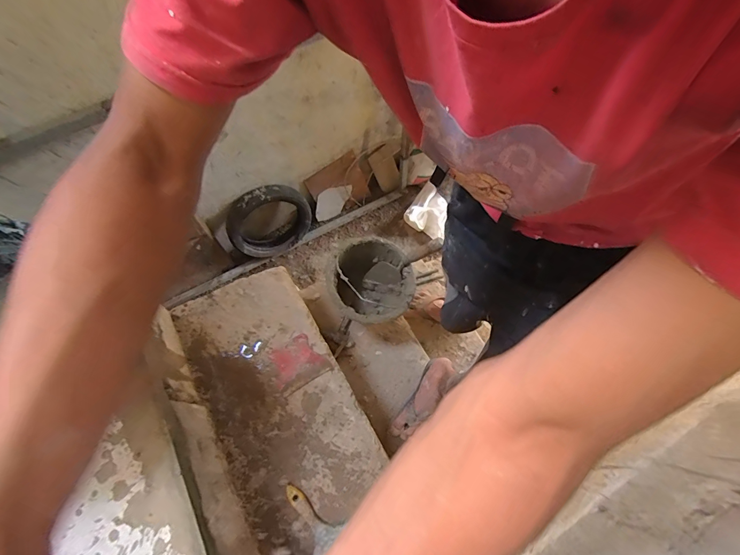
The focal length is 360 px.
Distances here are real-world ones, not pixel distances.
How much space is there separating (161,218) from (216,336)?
655mm

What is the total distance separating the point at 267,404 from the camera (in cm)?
79.4

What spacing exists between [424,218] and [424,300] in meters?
1.075

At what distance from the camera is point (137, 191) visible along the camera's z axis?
0.244 meters

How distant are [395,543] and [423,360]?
0.885 metres

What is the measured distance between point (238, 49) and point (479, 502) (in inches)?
12.08

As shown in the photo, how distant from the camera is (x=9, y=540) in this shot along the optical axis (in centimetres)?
17.2

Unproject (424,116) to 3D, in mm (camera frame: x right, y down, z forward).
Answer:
(47, -138, 309)

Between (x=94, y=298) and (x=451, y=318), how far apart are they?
745 millimetres

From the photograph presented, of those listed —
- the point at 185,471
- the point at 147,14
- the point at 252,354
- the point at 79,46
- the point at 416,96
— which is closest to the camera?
the point at 147,14

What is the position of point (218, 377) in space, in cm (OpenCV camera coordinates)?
(-34.1, 22.6, 81.4)

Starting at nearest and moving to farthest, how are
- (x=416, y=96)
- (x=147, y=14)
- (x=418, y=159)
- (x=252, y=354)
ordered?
(x=147, y=14) < (x=416, y=96) < (x=252, y=354) < (x=418, y=159)

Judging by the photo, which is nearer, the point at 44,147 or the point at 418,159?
the point at 44,147

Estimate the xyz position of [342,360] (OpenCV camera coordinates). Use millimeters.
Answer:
(-82, 246, 1074)

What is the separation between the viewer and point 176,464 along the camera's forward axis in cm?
53.4

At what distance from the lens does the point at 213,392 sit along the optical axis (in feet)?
2.635

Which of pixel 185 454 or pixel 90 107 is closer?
pixel 185 454

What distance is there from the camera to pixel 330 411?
787 millimetres

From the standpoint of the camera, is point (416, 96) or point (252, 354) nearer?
point (416, 96)

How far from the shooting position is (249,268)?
221.8cm

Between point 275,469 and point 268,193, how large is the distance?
1507mm

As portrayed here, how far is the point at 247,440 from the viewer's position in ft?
2.495

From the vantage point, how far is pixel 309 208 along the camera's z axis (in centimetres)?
216.6
